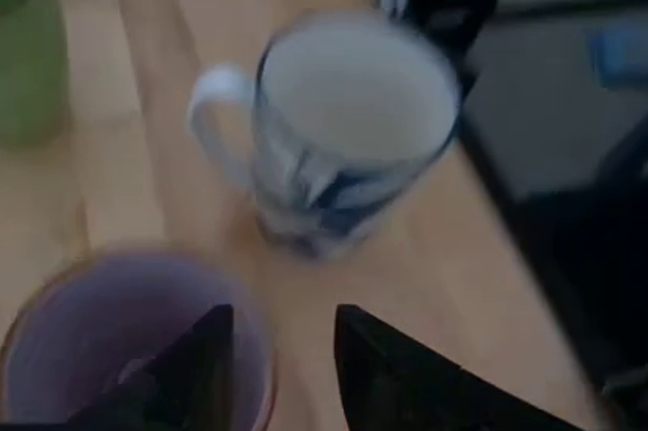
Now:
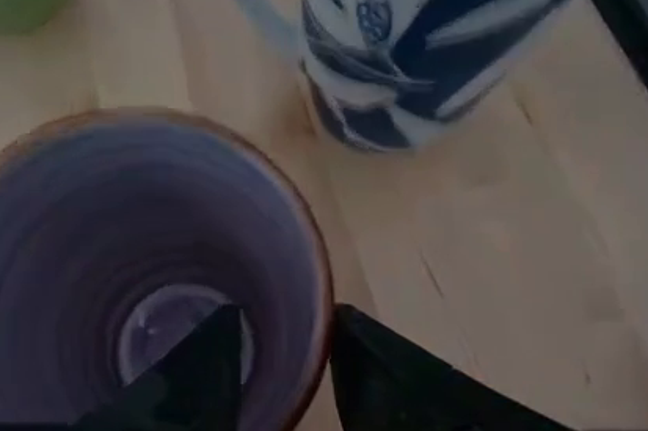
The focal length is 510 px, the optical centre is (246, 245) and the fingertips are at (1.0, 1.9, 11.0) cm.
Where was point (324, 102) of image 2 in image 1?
[265, 227]
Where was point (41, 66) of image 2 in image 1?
[38, 178]
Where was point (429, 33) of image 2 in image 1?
[332, 200]
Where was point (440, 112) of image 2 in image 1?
[345, 241]
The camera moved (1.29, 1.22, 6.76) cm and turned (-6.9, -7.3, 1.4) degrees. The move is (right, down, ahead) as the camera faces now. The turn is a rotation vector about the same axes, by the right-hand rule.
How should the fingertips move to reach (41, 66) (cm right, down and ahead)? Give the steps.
In image 1: (38, 178)
Lens distortion: small
With the camera's turn undone = (38, 178) rotated by (6.9, 7.3, -1.4) degrees = (105, 123)
Shift in x = 105 - 41 = 64 px
Pixels from centre = 105 - 246 = -141 px
Depth = (focal length * move right - pixels from centre * move ahead) / shift = (510 * 1.29 - (-141) * 6.76) / 64 = (657.9 - (-953.16)) / 64 = 1611.06 / 64 = 25.2 cm
Right of the camera = (x - centre x) * depth / focal length = (41 - 246) * 25.2 / 510 = -10.1 cm
Down from the camera = (y - centre y) * depth / focal length = (66 - 245) * 25.2 / 510 = -8.8 cm
From the fingertips = (right, down, depth) - fingertips = (-10.1, -8.8, 25.2) - (1.0, 1.9, 11.0) = (-11.1, -10.7, 14.2) cm
Would the fingertips close on that exact spot? no
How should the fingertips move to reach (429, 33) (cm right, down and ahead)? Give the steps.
In image 1: (332, 200)
Lens distortion: small
With the camera's turn undone = (332, 200) rotated by (6.9, 7.3, -1.4) degrees = (401, 132)
Shift in y = 132 - 33 = 99 px
Pixels from centre = 132 - 245 = -113 px
Depth = (focal length * move down - pixels from centre * move ahead) / shift = (510 * 1.22 - (-113) * 6.76) / 99 = (622.2 - (-763.88)) / 99 = 1386.08 / 99 = 14.0 cm
Right of the camera = (x - centre x) * depth / focal length = (429 - 246) * 14.0 / 510 = 5.0 cm
Down from the camera = (y - centre y) * depth / focal length = (33 - 245) * 14.0 / 510 = -5.8 cm
From the fingertips = (right, down, depth) - fingertips = (5.0, -5.8, 14.0) - (1.0, 1.9, 11.0) = (4.0, -7.7, 3.0) cm
Would the fingertips close on that exact spot? no
